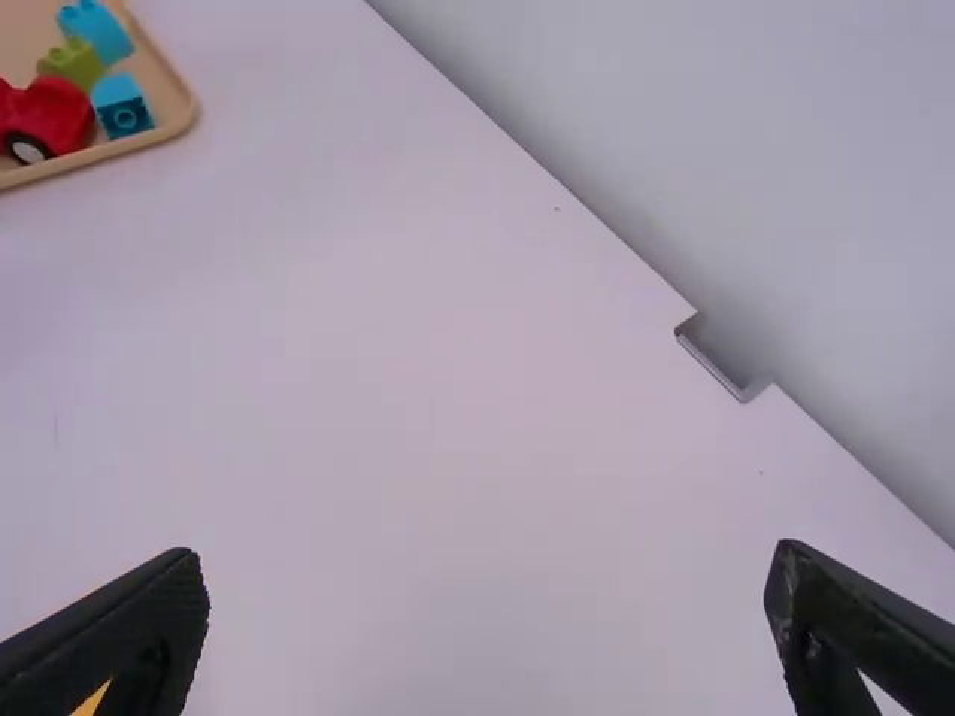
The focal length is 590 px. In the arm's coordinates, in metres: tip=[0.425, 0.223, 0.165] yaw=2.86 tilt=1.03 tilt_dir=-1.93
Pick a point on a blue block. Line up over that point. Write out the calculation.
Blue block: at (121, 109)
Where the gripper would land: (428, 684)
Error right in the picture ~ -0.223 m
Error up in the picture ~ 0.334 m
Picture right, in the arm's axes = (cos(yaw), sin(yaw)) = (cos(2.86), sin(2.86)) = (-0.961, 0.278)
Picture up, in the arm's axes = (-sin(yaw), cos(yaw)) = (-0.278, -0.961)
Move = error right * picture right + error up * picture up = -0.223 * (-0.961, 0.278) + 0.334 * (-0.278, -0.961) = (0.121, -0.383) m
Goal = tip + move = (0.425, 0.223) + (0.121, -0.383) = (0.546, -0.160) m
Length of the move = sqrt(0.121**2 + (-0.383)**2) = 0.402 m
Already lined up (within 0.02 m)? 0.402 >= 0.02, so no
